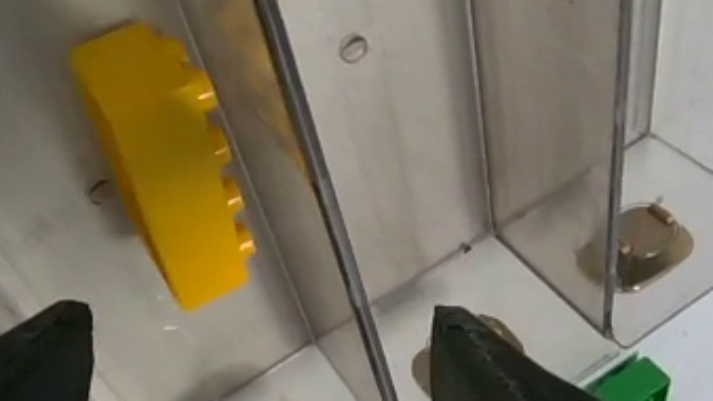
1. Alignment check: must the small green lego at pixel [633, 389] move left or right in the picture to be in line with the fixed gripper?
Left.
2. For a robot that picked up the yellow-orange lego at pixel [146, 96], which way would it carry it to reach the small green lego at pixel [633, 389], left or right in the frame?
Right.
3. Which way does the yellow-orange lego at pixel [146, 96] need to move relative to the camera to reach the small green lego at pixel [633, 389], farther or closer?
Farther.
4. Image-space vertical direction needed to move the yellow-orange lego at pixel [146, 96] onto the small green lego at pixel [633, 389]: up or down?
Down.
